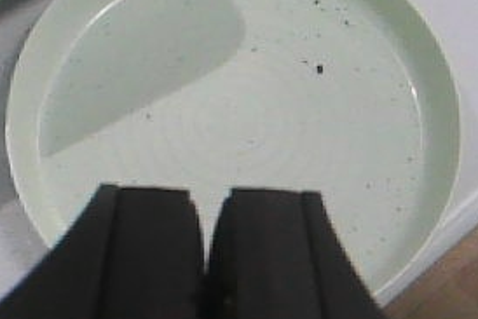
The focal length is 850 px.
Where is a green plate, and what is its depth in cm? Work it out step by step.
Position in the image: (218, 58)
Endpoints: (17, 64), (457, 129)
Size in the image = √((457 - 17)² + (129 - 64)²) = 445 px
Physical size ≈ 18.4 cm
Distance = focal length × physical size / size in the image = 850 × 18.4 / 445 = 35.1 cm
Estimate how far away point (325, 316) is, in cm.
8.7
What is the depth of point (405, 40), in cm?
37.7
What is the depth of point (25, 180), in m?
0.335
